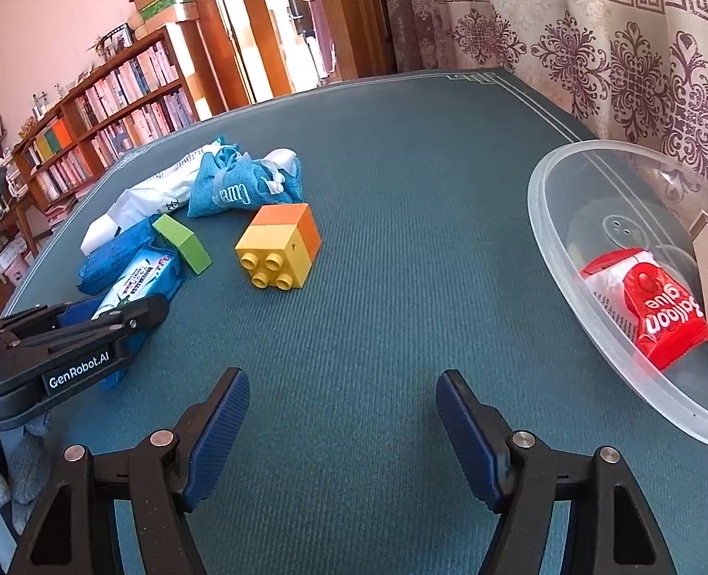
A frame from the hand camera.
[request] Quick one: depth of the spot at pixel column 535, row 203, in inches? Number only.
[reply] 5.6
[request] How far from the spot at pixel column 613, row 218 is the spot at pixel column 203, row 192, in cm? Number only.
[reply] 30.4
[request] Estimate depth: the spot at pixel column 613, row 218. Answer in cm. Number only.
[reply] 16.6
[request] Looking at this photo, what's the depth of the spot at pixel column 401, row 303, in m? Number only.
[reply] 0.161
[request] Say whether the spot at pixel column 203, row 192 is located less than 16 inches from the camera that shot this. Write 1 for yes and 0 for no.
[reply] 1
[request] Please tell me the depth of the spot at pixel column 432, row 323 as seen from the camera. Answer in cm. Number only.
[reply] 15.0
